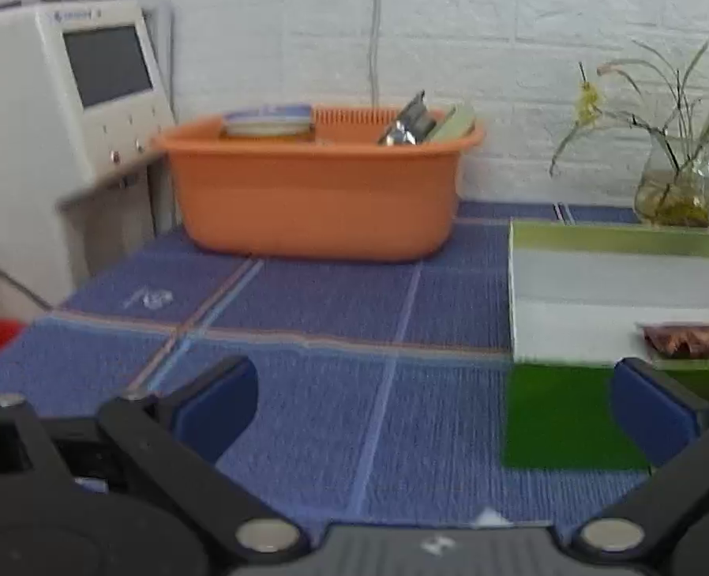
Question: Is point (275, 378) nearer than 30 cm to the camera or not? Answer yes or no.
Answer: no

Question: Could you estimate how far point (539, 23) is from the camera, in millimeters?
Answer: It's 632 mm away.

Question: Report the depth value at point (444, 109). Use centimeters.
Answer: Its depth is about 70.2 cm.

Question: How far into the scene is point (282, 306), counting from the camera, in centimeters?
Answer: Depth: 46.9 cm.

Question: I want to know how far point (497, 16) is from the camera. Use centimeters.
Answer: It's roughly 64.1 cm from the lens.

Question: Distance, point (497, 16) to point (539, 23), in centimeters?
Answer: I get 5.3 cm.

